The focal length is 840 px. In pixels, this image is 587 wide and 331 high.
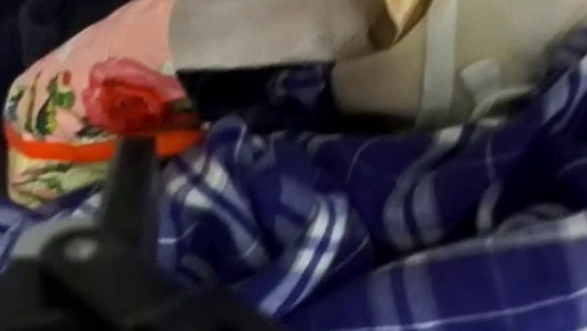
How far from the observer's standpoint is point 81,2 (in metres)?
0.431

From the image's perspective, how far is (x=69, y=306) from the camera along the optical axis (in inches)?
4.30

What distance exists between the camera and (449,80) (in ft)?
1.205

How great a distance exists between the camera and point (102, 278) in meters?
0.109

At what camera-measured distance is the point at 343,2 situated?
0.388m

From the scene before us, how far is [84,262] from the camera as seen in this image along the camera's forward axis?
4.42 inches
